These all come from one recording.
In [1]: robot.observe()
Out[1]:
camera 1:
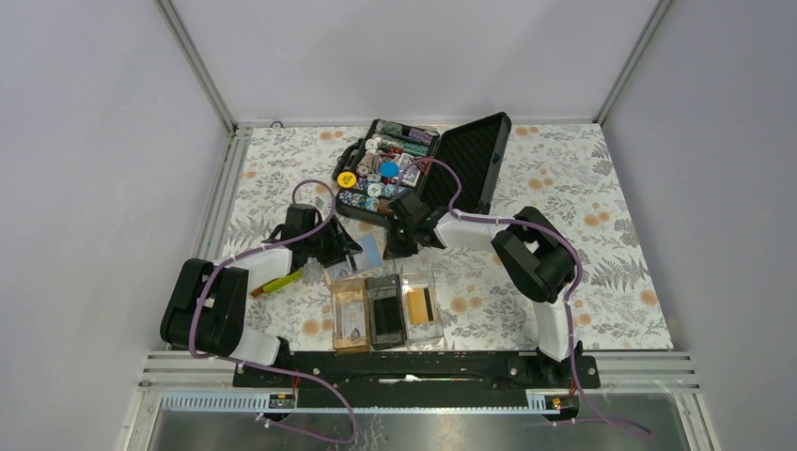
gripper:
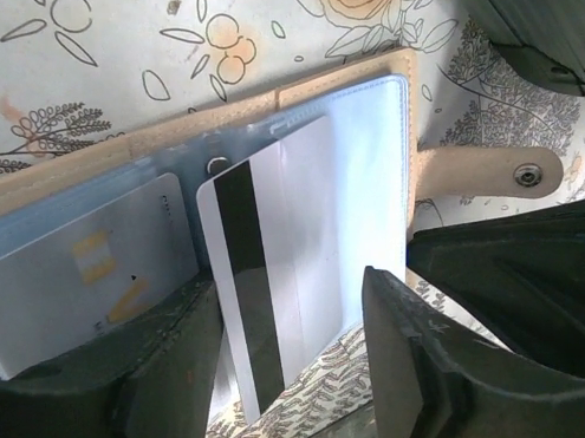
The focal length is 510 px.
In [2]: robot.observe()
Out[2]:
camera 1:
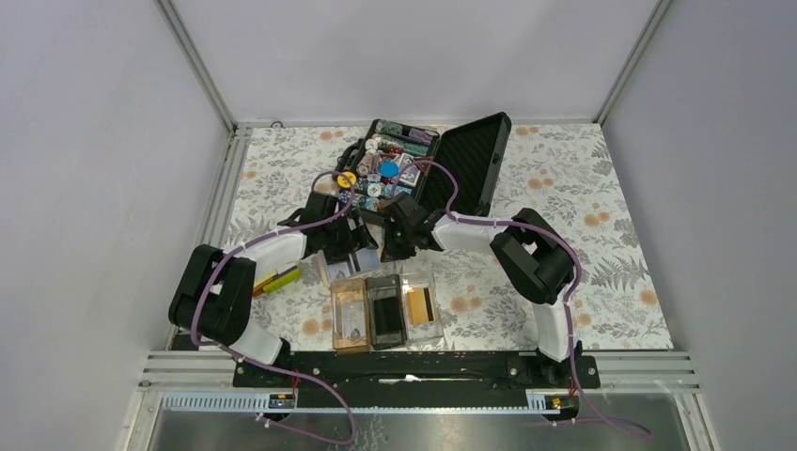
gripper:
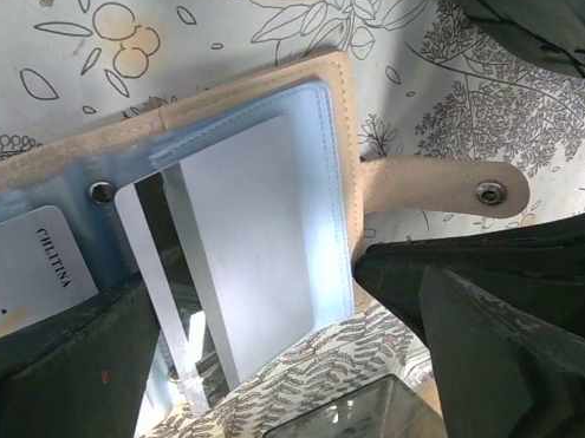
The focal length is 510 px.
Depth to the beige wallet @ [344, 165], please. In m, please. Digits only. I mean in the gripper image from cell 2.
0.162
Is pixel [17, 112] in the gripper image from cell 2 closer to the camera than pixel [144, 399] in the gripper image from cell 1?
No.
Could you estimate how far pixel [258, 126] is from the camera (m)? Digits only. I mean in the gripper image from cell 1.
0.141
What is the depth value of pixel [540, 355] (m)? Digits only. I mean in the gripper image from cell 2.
0.080
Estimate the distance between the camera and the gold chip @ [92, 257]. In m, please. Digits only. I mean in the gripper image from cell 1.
0.118
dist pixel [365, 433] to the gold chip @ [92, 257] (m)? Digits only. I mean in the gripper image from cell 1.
0.155
